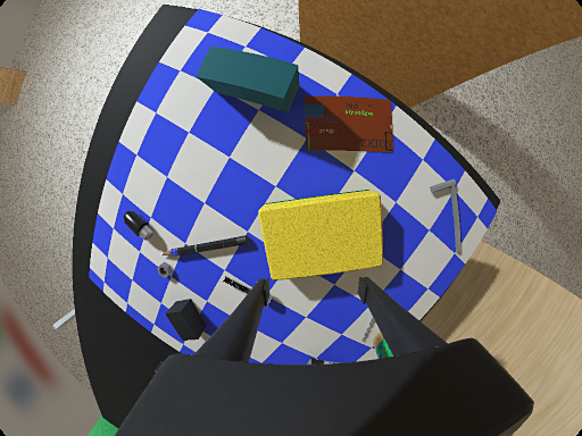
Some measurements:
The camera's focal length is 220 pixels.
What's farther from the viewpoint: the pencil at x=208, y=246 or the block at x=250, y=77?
My answer is the pencil.

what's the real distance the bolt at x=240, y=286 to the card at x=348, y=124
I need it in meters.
Close to 0.198 m.

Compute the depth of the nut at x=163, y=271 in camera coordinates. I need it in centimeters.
Roughly 23.8 cm.

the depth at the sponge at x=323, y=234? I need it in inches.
7.4 in, roughly.

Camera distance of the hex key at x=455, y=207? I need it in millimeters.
Roughly 198 mm from the viewpoint.

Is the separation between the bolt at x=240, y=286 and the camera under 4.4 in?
no

